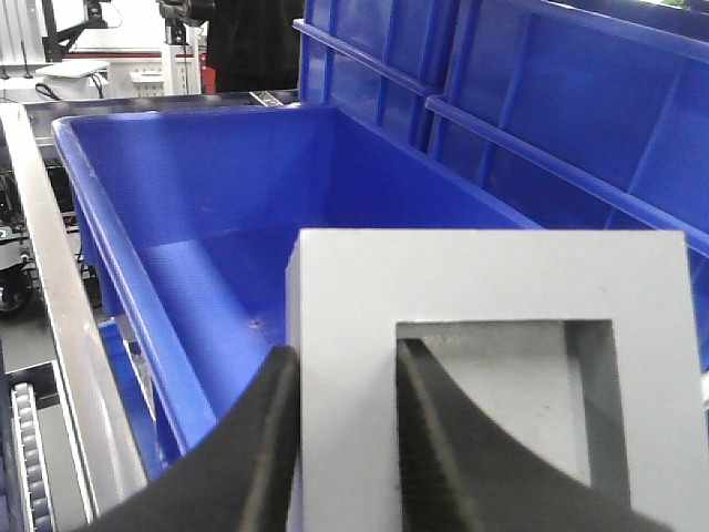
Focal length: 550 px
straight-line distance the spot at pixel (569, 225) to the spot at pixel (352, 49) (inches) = 20.9
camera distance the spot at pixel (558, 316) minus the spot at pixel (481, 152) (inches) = -24.5
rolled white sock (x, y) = not visible
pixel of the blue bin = (222, 177)
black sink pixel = black sink not found
